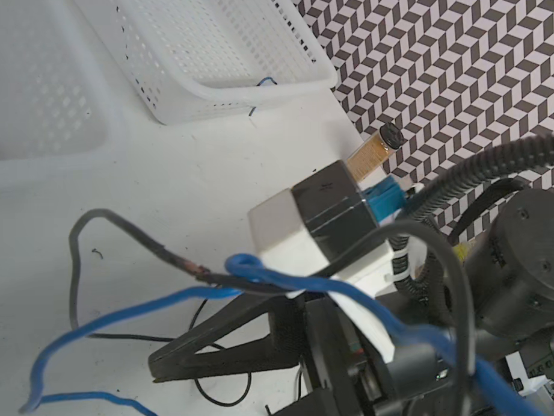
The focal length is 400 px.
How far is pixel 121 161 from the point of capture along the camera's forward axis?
0.501 metres

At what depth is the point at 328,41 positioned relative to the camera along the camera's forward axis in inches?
32.64

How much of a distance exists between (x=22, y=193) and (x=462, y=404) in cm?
44.1

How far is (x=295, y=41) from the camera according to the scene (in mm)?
626

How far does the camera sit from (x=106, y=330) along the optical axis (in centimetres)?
41.3

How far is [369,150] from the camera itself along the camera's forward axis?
637 millimetres

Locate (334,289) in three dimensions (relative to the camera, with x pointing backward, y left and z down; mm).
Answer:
(-166, -23, 31)

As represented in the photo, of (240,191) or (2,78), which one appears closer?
(2,78)

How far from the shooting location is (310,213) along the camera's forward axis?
0.599 ft

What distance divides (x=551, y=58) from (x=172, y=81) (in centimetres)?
54.1

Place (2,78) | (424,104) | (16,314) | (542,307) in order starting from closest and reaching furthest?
(542,307), (16,314), (2,78), (424,104)

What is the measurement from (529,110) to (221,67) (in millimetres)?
495

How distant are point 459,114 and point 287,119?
304 mm

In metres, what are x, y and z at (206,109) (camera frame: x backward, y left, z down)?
(-0.537, 0.075, -0.110)

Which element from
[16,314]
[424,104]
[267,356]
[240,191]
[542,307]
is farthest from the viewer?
[424,104]

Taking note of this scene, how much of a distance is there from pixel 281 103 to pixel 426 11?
0.303 metres

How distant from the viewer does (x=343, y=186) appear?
0.183 metres

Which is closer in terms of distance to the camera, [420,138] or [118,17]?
[118,17]

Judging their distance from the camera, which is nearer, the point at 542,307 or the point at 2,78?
the point at 542,307

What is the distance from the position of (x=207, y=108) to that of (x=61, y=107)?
15.2cm

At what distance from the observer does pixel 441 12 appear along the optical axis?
0.649 m

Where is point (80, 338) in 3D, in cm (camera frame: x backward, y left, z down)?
(-40.2, 14.4, 9.6)

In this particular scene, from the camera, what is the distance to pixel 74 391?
383 mm
